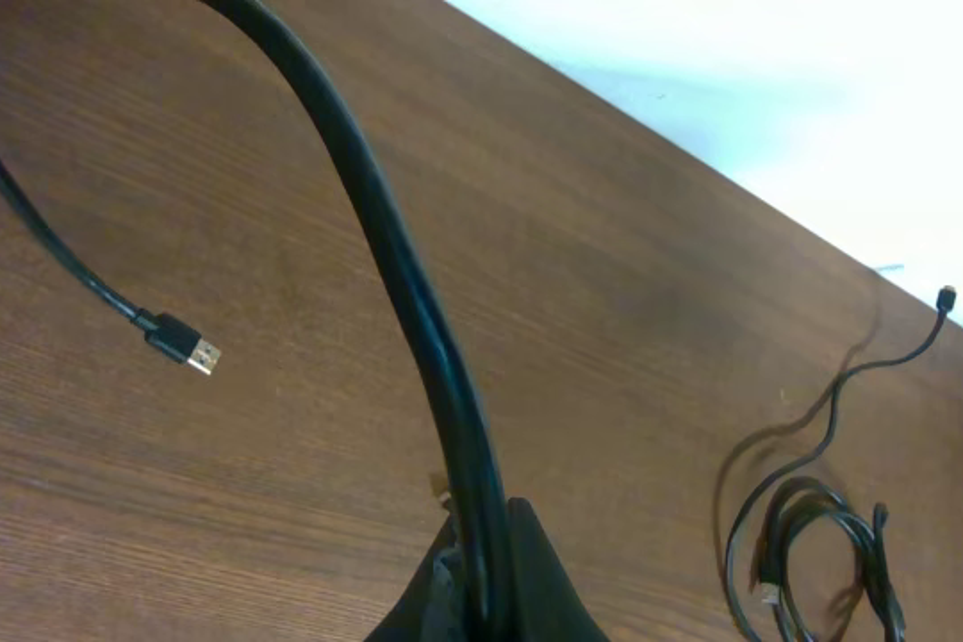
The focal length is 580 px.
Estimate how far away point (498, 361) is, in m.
0.399
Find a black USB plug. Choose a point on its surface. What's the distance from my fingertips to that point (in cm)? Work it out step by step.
Where the fingertips would meet: pixel (500, 527), depth ≈ 9.5 cm
Black USB plug: pixel (173, 337), depth ≈ 31.2 cm
Forward = object depth - fingertip depth = 31.2 - 9.5 = 21.7 cm
Right of the fingertips ≈ -17.9 cm
Down from the fingertips ≈ -2.5 cm
Total distance = sqrt(forward^2 + right^2 + down^2) = sqrt(21.7^2 + (-17.9)^2 + (-2.5)^2) = 28.2 cm
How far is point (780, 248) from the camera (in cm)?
57.7
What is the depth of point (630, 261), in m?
0.480
